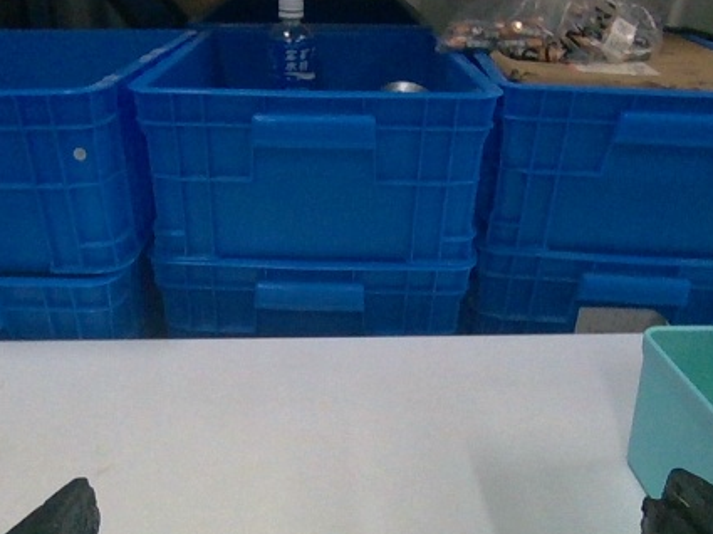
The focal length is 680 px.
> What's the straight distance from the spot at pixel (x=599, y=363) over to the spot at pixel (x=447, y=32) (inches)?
About 16.9 in.
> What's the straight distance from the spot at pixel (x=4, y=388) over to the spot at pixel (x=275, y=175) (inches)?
About 11.2 in.
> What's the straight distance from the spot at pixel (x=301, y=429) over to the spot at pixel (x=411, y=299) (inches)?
About 8.1 in.
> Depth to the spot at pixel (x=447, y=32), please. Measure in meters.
The camera is 0.813 m from the spot at pixel (x=447, y=32).
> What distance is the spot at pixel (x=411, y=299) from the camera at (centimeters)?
Roughly 65.4 cm from the viewpoint.
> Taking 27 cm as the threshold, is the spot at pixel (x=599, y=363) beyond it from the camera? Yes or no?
Yes.
